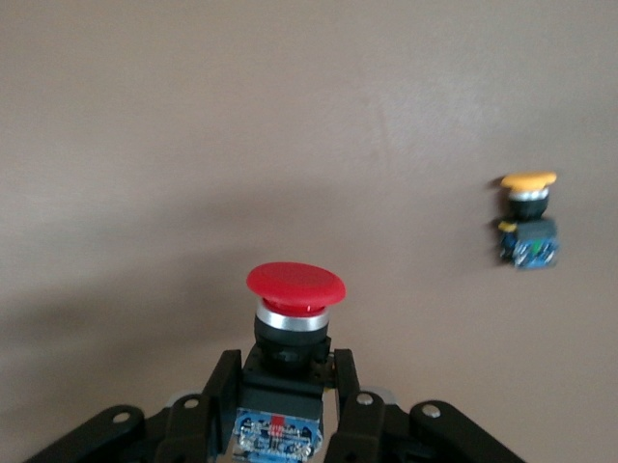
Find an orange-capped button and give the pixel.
x=528, y=221

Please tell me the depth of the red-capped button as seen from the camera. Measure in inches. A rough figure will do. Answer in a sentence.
I'd say 5 in.

